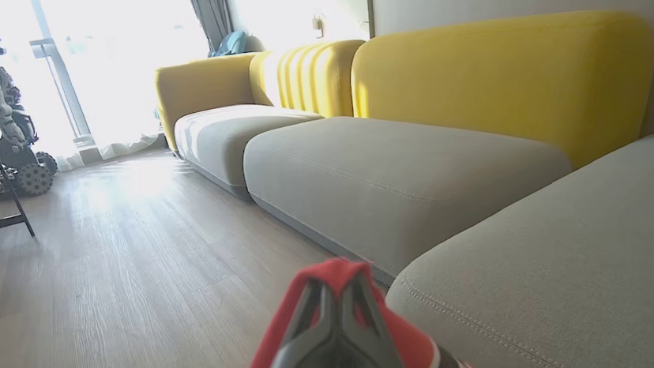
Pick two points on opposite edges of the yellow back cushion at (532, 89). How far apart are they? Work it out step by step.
True size ≈ 116.5 cm
Edge pixels: (353, 89), (648, 89)
Apparent size = 648 - 353 = 295 px
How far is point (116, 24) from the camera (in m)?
3.250
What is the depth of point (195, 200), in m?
2.085
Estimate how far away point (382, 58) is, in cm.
165.5
